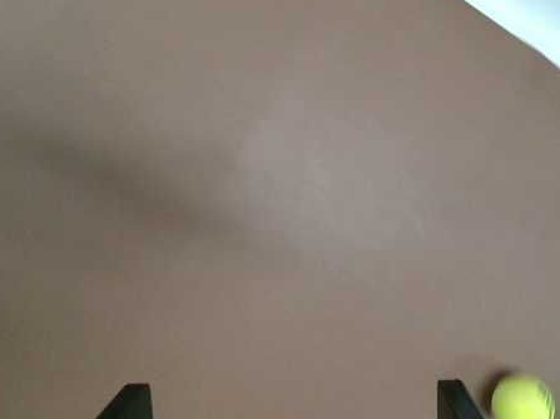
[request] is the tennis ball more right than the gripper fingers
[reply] Yep
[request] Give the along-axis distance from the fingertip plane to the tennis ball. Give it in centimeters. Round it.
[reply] Approximately 34 centimeters.
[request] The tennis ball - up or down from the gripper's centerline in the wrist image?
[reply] Camera frame says down.
